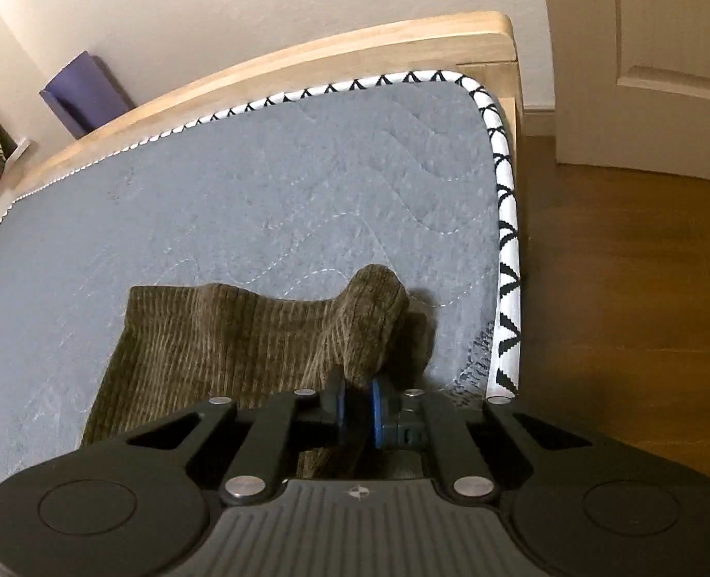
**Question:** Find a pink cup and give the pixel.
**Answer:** Not in frame

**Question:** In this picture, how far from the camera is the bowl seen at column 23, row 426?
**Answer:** Not in view

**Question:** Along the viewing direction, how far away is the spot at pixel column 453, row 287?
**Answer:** Roughly 218 mm

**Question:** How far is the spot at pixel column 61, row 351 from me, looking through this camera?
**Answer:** Roughly 339 mm

